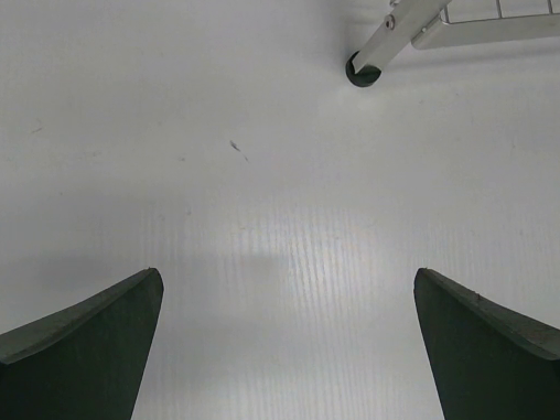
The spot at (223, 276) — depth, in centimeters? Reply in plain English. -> Looking through the camera, the spot at (223, 276) is about 26.7 cm away.
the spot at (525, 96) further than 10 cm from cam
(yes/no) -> Yes.
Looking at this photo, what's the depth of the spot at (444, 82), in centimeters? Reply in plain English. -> The depth of the spot at (444, 82) is 30.7 cm.
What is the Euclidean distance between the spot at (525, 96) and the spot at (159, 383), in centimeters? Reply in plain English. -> Measured point to point, the spot at (525, 96) and the spot at (159, 383) are 32.3 cm apart.
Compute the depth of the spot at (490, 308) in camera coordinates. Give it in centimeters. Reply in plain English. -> The spot at (490, 308) has a depth from the camera of 10.2 cm.
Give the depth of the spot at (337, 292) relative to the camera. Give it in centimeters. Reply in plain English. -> The spot at (337, 292) is at a depth of 27.9 cm.
